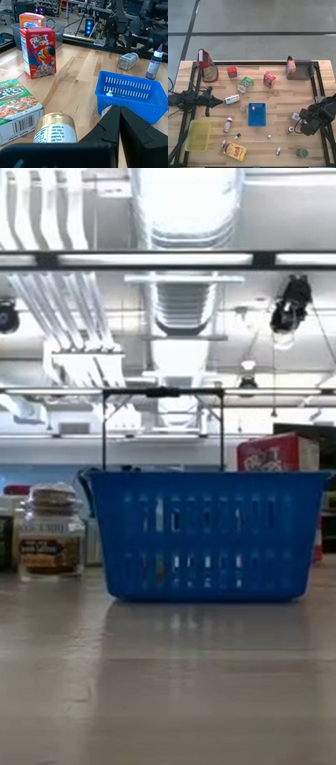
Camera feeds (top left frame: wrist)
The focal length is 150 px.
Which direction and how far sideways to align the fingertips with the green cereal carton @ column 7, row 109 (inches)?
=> Left: 6.9 in
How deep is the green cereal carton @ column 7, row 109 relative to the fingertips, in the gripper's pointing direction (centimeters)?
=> 12.6 cm
